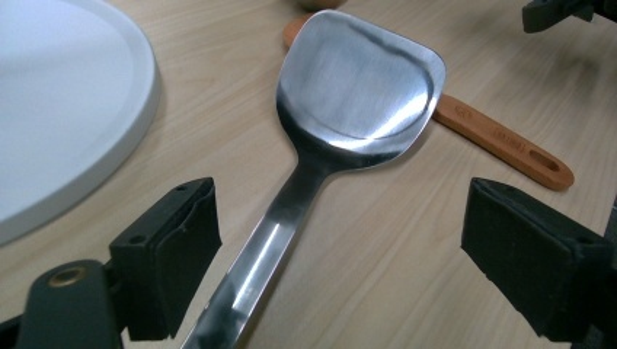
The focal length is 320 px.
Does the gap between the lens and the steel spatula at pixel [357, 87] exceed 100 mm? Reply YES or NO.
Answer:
YES
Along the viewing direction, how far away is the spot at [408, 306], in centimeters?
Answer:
Around 14.2 cm
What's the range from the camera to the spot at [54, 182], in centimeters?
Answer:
Around 13.9 cm
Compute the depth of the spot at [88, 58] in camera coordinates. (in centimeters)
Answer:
Around 18.6 cm
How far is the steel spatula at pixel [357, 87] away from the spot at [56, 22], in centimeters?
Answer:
Around 19.5 cm
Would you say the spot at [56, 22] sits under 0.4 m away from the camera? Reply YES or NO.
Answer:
YES
